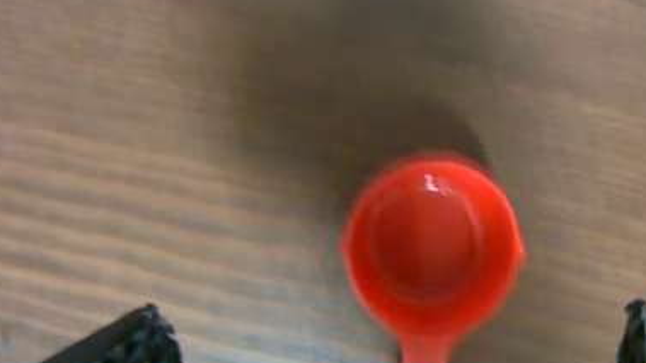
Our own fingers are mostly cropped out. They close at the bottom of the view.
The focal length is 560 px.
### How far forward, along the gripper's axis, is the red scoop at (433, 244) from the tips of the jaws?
0.112 m forward.

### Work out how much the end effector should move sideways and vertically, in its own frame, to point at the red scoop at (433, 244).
Go 0.013 m to the right and 0.059 m down.

